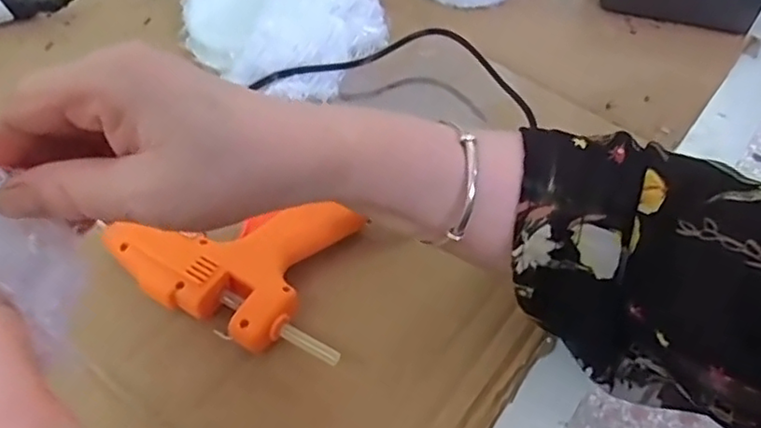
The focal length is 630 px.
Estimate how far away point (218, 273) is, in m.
0.322
